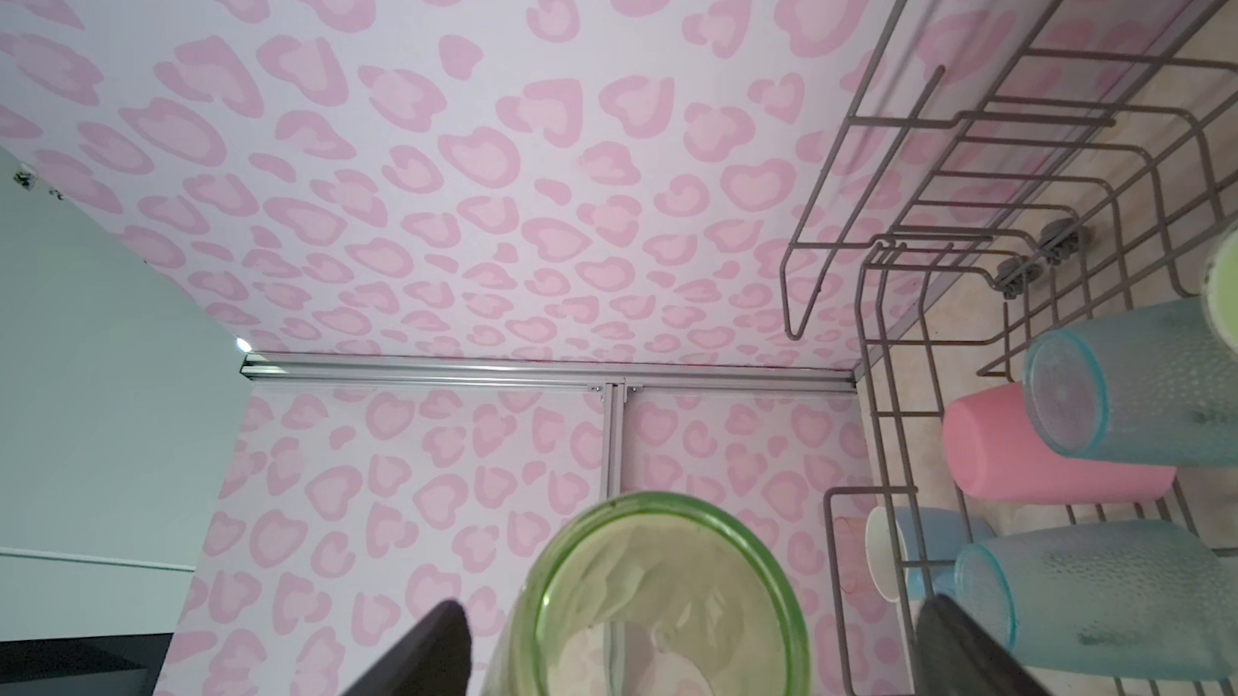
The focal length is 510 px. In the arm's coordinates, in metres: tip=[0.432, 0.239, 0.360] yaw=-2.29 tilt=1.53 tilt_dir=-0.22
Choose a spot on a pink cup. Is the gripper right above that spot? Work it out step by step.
Pink cup: at (1005, 464)
Spot straight below the gripper: (681, 630)
Error right in the image ≈ -0.174 m (measured parallel to the ground, though from here the point appears right of the landing spot)
Error up in the image ≈ 0.105 m
Image right, in the arm's axes = (cos(yaw), sin(yaw)) = (cos(-2.29), sin(-2.29)) = (-0.659, -0.752)
Image up, in the arm's axes = (-sin(yaw), cos(yaw)) = (0.752, -0.659)
Move = error right · image right + error up · image up = -0.174 · (-0.659, -0.752) + 0.105 · (0.752, -0.659) = (0.194, 0.062) m
New position = tip + move = (0.432, 0.239) + (0.194, 0.062) = (0.626, 0.301) m
Distance to move = √(0.194² + 0.062²) = 0.204 m
Lined up (within 0.02 m)? 0.204 ≥ 0.02, so no
